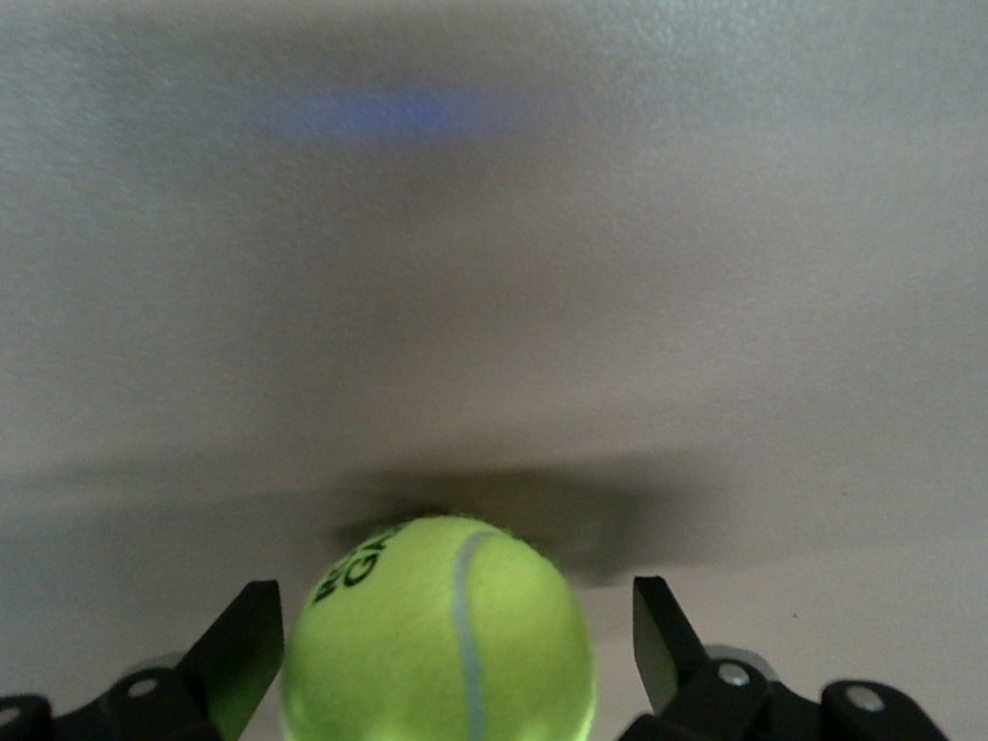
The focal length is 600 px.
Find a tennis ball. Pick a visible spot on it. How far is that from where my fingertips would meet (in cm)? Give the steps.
Where the fingertips would meet: at (458, 590), depth ≈ 16.4 cm
Tennis ball: at (440, 633), depth ≈ 11.2 cm
Ahead = object depth - fingertip depth = 11.2 - 16.4 = -5.2 cm
Right of the fingertips ≈ 0.0 cm
Down from the fingertips ≈ -1.1 cm
Distance = √(ahead² + right² + down²) = √((-5.2)² + 0.0² + (-1.1)²) = 5.3 cm
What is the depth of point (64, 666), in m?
0.179
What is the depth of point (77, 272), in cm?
12.2
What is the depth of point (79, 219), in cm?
11.7
